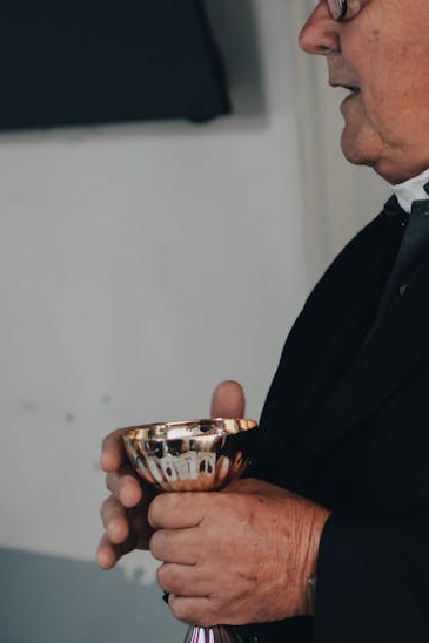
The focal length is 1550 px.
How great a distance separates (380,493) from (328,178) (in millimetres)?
1103

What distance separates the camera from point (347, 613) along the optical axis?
1.32 meters

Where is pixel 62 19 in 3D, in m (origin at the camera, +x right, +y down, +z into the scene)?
(-0.28, -0.56, 2.91)

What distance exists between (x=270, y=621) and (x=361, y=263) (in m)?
0.48

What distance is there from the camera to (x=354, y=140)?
160 cm

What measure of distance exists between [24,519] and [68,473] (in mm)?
171

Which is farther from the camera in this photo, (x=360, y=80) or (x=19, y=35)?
(x=19, y=35)

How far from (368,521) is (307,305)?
1.55 feet

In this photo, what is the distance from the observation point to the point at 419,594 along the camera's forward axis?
4.26ft

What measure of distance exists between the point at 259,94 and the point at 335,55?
45.0 inches

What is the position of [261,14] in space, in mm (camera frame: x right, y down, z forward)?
(83, -541, 2761)

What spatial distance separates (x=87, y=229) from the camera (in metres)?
3.08

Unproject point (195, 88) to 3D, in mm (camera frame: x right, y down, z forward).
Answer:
(-32, -403, 2709)

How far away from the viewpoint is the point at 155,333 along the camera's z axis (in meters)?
2.96

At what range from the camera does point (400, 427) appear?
1.45 meters

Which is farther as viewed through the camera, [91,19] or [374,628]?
[91,19]

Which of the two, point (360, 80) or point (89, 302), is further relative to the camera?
point (89, 302)

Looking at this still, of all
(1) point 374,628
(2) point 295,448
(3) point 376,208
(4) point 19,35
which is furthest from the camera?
(4) point 19,35

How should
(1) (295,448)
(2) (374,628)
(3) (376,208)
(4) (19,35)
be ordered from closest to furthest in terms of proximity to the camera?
1. (2) (374,628)
2. (1) (295,448)
3. (3) (376,208)
4. (4) (19,35)

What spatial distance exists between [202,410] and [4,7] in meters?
0.87

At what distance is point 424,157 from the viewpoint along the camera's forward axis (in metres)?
1.57

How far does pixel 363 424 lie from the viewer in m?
1.48

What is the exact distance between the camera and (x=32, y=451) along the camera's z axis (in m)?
3.19
